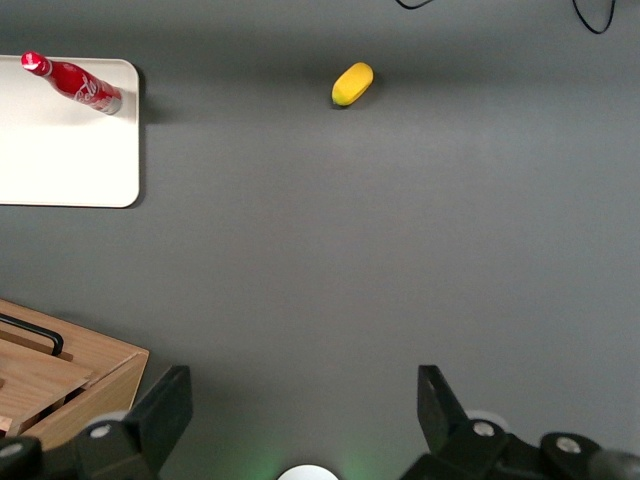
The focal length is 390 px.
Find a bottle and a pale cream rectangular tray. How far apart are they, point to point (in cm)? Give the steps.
Bottle: at (74, 82), depth ≈ 58.2 cm
Pale cream rectangular tray: at (67, 154), depth ≈ 71.0 cm
Gap across the image ≈ 12.6 cm
Depth gap = 71.0 − 58.2 = 12.8 cm
Total distance = √(gap across the image² + depth gap²) = √(12.6² + 12.8²) = 18.0 cm
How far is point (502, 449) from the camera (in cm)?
8.8
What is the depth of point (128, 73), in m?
0.70
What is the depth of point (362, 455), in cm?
76.0
